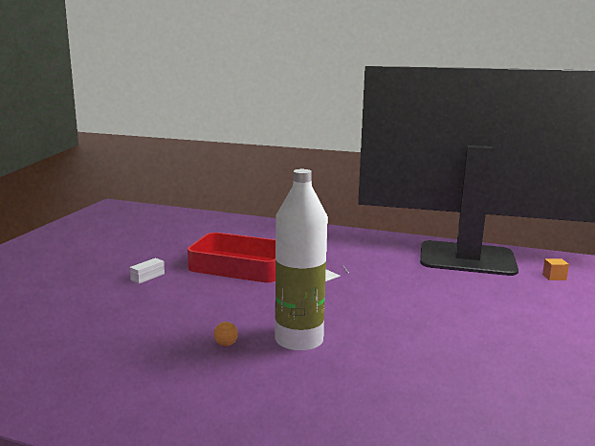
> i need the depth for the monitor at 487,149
The camera is 1.36 m from the monitor at 487,149.
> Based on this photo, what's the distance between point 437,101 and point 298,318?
About 0.65 m.
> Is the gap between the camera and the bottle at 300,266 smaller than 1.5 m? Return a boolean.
True
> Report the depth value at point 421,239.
The camera is 1.60 m from point 421,239.
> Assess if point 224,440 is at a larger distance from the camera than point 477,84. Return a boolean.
False
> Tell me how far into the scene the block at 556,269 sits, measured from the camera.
Around 1.35 m.
